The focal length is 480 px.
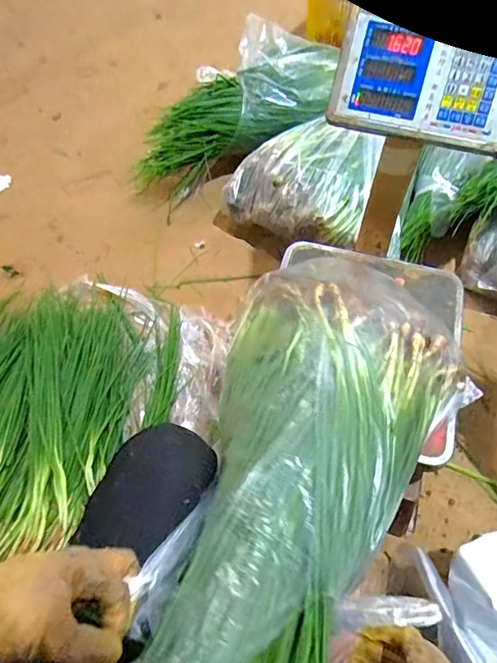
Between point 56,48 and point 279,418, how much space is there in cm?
148.8

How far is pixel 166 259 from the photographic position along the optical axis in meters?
1.08

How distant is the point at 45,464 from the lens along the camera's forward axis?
0.79m

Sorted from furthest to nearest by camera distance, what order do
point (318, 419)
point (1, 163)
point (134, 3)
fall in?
point (134, 3)
point (1, 163)
point (318, 419)

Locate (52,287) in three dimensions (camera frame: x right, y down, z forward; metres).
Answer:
(-0.437, -0.098, 1.065)

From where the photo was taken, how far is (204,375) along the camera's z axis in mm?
929

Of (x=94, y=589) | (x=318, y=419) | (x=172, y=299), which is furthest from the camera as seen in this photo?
(x=172, y=299)

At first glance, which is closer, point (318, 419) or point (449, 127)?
point (318, 419)

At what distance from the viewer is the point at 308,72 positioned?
1128 mm

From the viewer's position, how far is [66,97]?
140.8cm

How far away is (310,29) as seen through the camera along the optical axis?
1347mm

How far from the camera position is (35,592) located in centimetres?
29.5

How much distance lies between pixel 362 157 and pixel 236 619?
93.7 centimetres

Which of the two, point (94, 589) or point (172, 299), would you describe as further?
point (172, 299)

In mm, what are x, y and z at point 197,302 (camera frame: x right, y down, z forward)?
(-113, -64, 1056)

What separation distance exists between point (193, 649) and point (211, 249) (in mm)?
901

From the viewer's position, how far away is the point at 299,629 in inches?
13.93

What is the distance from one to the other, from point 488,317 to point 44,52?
4.724 feet

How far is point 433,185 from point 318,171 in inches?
10.70

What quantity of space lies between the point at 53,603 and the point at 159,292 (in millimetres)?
793

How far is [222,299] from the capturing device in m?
1.07

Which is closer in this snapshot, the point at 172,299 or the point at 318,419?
the point at 318,419

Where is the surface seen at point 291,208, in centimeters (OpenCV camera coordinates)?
(9.0, -25.9, 100.4)
